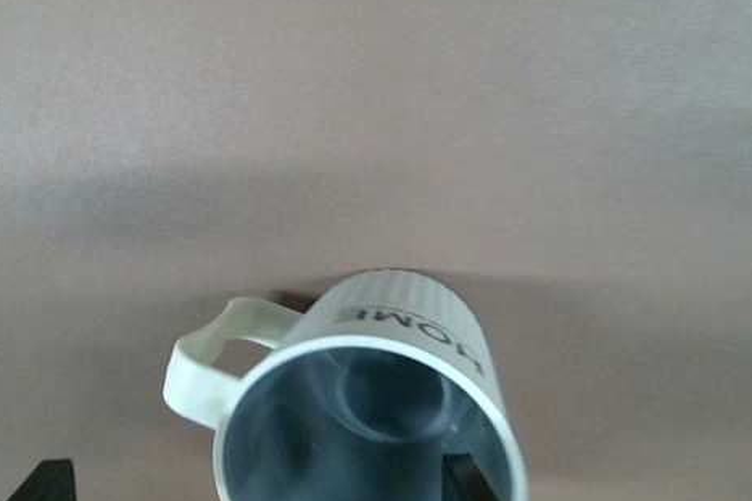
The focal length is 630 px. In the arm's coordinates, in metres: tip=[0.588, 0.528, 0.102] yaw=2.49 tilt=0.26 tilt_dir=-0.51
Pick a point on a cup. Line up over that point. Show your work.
Cup: pixel (372, 385)
Going straight down, the gripper lands at: (326, 364)
Gap right in the picture ≈ 0.017 m
Gap up in the picture ≈ -0.009 m
Picture right, in the arm's axes = (cos(yaw), sin(yaw)) = (cos(2.49), sin(2.49)) = (-0.795, 0.606)
Picture up, in the arm's axes = (-sin(yaw), cos(yaw)) = (-0.606, -0.795)
Move = gap right × picture right + gap up × picture up = 0.017 × (-0.795, 0.606) + (-0.009) × (-0.606, -0.795) = (-0.008, 0.017) m
New position = tip + move = (0.588, 0.528) + (-0.008, 0.017) = (0.580, 0.545) m
Length of the move = √((-0.008)² + 0.017²) = 0.019 m
Lined up to begin with (within 0.02 m)? 0.019 < 0.02, so yes
